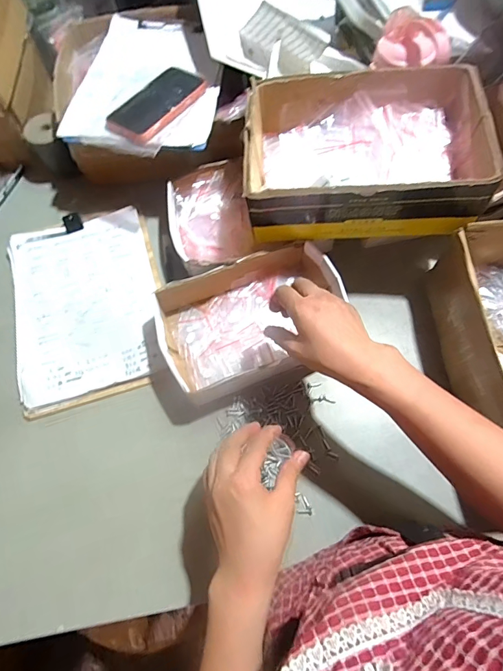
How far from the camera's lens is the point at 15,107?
62.3 centimetres

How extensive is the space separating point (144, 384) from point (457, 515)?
1.436ft

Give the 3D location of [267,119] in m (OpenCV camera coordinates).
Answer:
(0.025, -0.334, 0.596)

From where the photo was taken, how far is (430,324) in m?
0.589

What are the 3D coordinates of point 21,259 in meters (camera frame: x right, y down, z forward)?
(-0.364, -0.119, 0.609)

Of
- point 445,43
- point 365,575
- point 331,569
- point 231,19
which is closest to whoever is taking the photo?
point 365,575

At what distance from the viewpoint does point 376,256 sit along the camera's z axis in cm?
63.0

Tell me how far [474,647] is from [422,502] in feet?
0.968

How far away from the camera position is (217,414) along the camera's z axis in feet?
1.744

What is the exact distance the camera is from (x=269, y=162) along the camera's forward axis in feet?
1.958

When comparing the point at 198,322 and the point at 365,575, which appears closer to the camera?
the point at 365,575

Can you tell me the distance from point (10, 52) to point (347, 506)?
0.840m

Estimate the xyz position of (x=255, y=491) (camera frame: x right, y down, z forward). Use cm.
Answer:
(0.3, 14.6, 36.2)

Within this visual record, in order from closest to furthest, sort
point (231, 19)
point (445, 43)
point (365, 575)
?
point (365, 575) → point (445, 43) → point (231, 19)

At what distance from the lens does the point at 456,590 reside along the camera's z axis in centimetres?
26.7

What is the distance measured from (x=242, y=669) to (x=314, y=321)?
303mm

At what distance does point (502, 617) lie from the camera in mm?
217

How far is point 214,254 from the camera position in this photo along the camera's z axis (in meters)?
0.585

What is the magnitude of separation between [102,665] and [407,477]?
3.758ft

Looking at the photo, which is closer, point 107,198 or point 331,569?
point 331,569

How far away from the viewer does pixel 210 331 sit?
1.845 feet

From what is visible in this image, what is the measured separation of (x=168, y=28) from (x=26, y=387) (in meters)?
0.646

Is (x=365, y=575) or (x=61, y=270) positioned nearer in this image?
(x=365, y=575)
